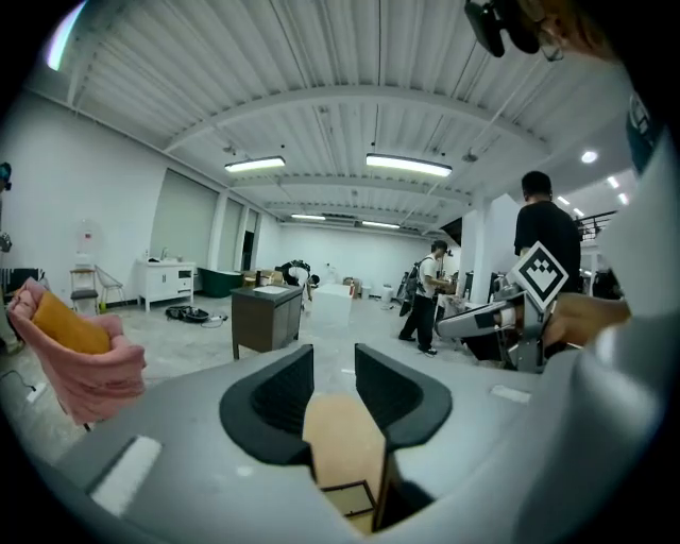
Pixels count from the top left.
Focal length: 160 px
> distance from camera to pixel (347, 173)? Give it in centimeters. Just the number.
290.3
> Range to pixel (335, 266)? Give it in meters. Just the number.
5.351
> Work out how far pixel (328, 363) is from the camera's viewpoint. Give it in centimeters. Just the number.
166.9
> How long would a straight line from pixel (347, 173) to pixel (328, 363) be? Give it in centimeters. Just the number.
325.5
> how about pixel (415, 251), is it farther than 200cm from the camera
yes
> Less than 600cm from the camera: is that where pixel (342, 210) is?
yes
